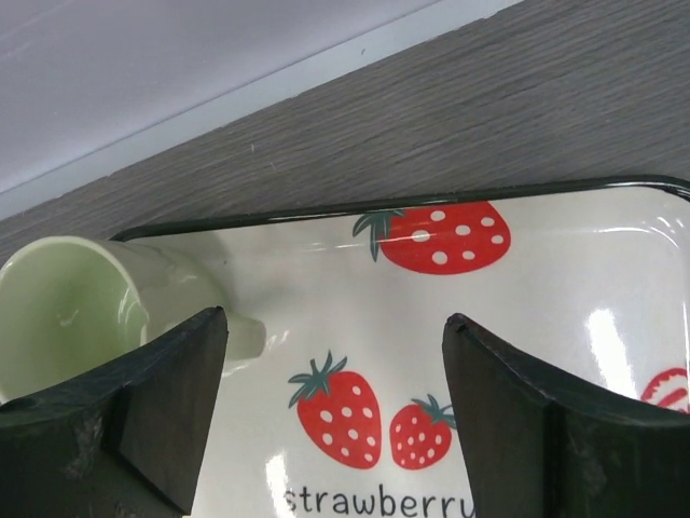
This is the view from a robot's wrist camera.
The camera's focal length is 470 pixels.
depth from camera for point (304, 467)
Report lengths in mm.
about 260 millimetres
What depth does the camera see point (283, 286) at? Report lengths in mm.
about 269 millimetres
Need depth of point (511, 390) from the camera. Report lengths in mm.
about 90 millimetres
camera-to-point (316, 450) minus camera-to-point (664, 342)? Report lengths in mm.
about 39 millimetres
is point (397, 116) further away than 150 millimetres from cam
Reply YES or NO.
YES
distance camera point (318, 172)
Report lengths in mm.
about 270 millimetres
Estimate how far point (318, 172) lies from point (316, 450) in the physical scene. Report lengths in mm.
about 158 millimetres
